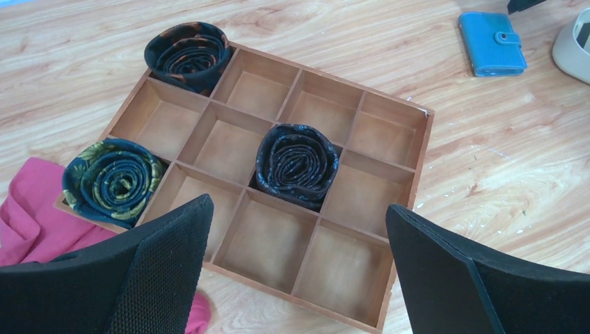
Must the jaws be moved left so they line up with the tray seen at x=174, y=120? Yes
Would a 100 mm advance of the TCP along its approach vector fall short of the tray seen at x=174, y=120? Yes
